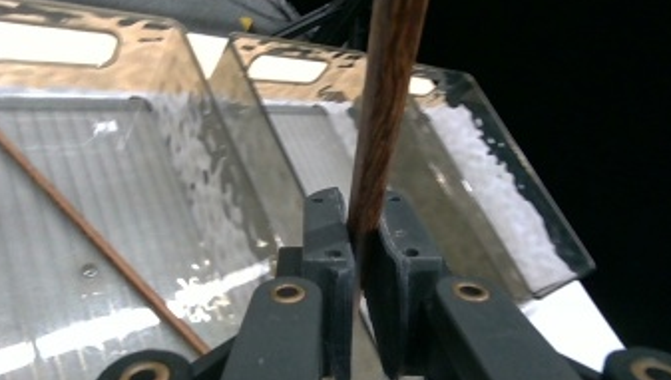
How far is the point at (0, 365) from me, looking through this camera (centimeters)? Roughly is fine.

Approximately 19 centimeters.

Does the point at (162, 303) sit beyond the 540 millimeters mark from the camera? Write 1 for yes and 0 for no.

0

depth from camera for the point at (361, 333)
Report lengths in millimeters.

Estimated at 239 millimeters.

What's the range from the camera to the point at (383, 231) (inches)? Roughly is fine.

It's roughly 3 inches from the lens.

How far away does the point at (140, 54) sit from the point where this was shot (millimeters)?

288 millimeters from the camera.

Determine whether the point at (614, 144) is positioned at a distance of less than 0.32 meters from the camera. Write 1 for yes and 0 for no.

0

